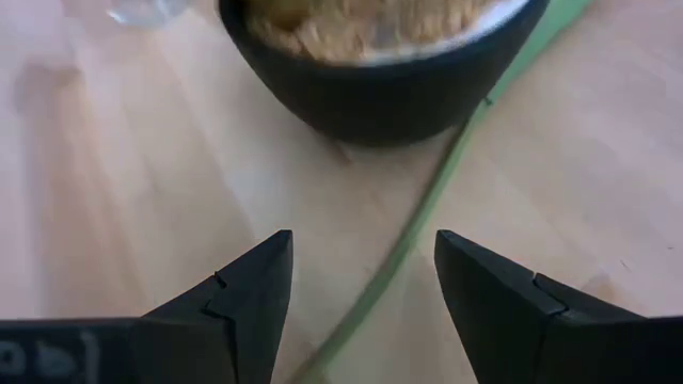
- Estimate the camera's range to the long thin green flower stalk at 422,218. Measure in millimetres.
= 121
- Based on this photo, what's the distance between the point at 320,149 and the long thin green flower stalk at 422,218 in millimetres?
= 49
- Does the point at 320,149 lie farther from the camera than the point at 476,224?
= yes
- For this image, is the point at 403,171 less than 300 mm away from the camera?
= yes
